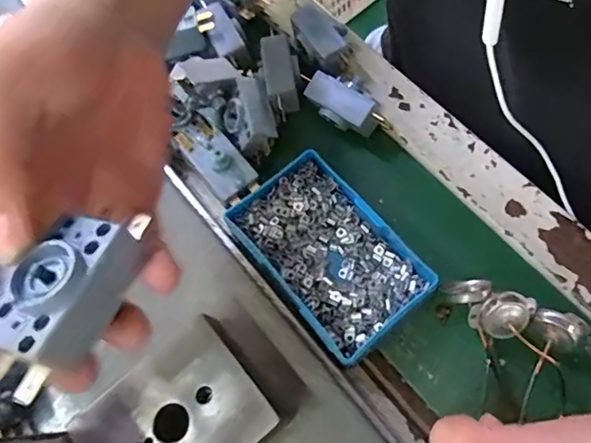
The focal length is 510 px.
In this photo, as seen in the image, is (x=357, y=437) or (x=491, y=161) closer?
(x=357, y=437)

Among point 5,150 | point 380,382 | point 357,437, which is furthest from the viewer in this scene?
point 380,382

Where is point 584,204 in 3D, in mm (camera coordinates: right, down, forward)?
(173, -10, 291)

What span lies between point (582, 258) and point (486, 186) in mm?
70

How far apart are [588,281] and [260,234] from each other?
7.65 inches

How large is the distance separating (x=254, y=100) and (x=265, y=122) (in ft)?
0.06

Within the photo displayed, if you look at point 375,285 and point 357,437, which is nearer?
point 357,437

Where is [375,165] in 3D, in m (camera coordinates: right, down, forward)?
(0.054, -0.037, 0.333)

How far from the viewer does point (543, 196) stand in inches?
11.90

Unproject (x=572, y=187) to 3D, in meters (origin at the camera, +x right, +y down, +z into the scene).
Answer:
(0.165, -0.020, 0.289)

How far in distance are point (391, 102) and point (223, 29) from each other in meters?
0.13

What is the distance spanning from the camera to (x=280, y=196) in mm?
317

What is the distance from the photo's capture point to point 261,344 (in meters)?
0.27

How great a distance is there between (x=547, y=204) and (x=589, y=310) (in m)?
0.07

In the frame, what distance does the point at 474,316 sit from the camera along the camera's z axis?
0.27 meters

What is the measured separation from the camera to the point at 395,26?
1.305ft

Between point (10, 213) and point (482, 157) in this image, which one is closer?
point (10, 213)

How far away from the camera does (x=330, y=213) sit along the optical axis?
1.024 ft

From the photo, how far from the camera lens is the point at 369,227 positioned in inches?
12.08

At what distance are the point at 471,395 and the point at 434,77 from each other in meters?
0.22

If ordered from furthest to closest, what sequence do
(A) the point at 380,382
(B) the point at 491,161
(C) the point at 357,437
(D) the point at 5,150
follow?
(B) the point at 491,161 > (A) the point at 380,382 > (C) the point at 357,437 > (D) the point at 5,150

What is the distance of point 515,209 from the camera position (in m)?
0.30

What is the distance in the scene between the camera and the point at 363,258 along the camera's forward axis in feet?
1.01
